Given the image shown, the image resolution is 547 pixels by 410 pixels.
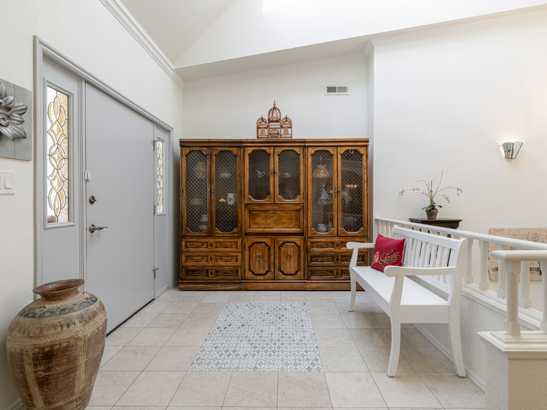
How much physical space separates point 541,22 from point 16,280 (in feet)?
19.0

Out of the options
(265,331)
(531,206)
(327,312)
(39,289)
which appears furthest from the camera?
(531,206)

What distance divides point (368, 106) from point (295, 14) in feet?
5.05

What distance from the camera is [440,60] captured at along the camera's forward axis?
11.4ft

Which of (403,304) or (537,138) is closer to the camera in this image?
(403,304)

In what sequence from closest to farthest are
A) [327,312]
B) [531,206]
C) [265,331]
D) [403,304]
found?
[403,304], [265,331], [327,312], [531,206]

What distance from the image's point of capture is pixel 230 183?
11.4 ft

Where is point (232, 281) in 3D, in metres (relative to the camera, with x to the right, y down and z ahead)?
(-0.53, 0.98, 3.44)

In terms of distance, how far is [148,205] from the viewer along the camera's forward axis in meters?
2.96

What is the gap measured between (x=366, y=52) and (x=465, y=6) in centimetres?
118

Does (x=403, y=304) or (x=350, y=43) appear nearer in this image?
(x=403, y=304)

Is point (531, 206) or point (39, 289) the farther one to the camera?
point (531, 206)

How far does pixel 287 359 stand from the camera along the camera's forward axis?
1.91m

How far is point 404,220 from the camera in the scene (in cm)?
351

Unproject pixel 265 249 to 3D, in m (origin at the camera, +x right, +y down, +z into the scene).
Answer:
(-0.11, 0.57, 3.44)

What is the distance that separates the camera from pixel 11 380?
4.75 ft

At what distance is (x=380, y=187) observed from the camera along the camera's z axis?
11.6 feet

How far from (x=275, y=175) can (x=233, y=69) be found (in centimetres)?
168

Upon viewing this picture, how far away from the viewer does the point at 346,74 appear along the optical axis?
3873 mm

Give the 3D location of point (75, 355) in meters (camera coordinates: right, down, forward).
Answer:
(-0.97, 0.73, 1.31)

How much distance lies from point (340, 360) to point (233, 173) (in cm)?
239

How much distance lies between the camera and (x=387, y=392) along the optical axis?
5.16 ft

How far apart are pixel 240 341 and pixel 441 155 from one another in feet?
10.8
